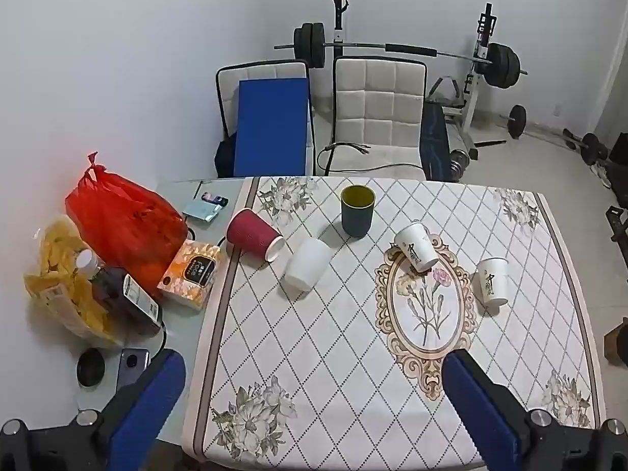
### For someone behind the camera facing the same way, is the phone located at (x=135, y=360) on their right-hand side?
No

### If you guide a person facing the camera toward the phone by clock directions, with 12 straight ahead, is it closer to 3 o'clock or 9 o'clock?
3 o'clock

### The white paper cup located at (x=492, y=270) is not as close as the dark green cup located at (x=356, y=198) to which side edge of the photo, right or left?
Left

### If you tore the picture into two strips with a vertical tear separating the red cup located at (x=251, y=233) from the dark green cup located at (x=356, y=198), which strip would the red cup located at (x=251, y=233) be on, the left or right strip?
Left

